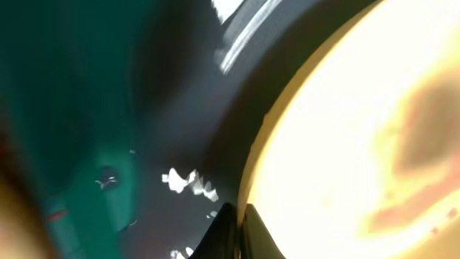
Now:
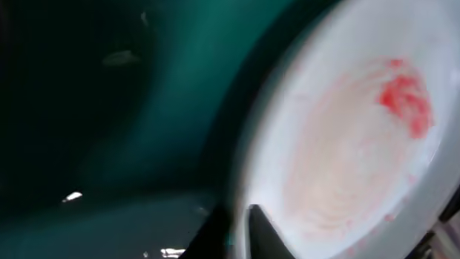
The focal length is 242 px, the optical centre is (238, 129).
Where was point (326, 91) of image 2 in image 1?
out of view
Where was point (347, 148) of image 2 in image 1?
out of view
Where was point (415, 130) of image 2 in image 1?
out of view
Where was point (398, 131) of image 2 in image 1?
out of view
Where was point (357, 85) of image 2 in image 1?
out of view
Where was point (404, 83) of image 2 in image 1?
out of view
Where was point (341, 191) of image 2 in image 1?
out of view
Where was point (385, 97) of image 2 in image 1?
out of view
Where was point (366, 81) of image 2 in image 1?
out of view
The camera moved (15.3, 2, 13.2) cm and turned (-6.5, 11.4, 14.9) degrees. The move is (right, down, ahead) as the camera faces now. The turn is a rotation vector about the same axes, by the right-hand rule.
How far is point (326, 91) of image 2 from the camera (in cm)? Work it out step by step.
In image 1: out of view, so can't triangulate
Estimated depth ≈ 10.6 cm
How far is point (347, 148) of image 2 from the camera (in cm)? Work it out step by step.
In image 1: out of view, so can't triangulate
Estimated depth ≈ 12.3 cm
